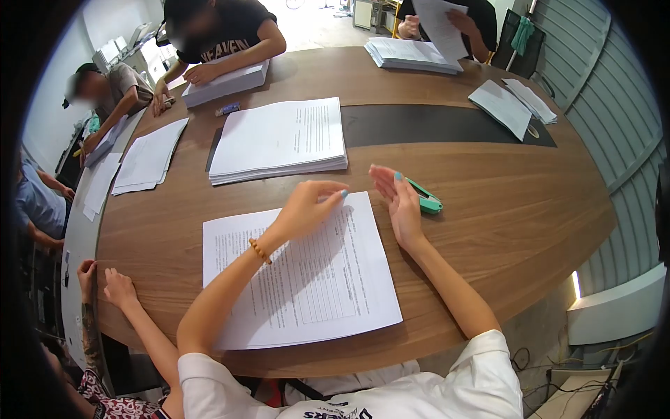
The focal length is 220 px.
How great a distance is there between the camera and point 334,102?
48.6 cm

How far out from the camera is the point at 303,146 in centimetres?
43.2

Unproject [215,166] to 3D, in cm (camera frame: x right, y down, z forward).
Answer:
(-28.4, -10.2, 40.9)

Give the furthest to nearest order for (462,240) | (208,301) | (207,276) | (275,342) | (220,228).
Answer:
(462,240), (220,228), (207,276), (275,342), (208,301)

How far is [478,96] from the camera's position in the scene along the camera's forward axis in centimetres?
55.3

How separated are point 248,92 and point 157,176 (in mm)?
371

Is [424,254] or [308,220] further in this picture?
[424,254]

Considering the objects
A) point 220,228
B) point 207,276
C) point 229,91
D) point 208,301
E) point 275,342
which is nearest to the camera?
point 208,301

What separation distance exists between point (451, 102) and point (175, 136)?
2.752 ft

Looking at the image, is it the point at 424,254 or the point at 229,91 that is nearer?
the point at 424,254

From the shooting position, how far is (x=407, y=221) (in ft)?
1.012

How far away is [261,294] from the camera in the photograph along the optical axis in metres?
0.287

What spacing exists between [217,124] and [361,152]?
1.335 ft

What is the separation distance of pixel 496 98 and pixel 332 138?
0.659m

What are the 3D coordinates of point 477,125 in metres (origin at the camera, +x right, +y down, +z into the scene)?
(0.389, -0.253, 0.506)

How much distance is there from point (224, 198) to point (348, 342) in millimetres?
367

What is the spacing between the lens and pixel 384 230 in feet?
1.245

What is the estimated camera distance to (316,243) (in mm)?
321

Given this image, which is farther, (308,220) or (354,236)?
(354,236)

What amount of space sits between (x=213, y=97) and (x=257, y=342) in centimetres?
68.9

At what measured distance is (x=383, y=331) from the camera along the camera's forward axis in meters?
0.304

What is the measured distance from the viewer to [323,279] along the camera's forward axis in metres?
0.300

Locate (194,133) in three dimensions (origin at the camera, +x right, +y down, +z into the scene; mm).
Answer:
(-432, -227, 482)
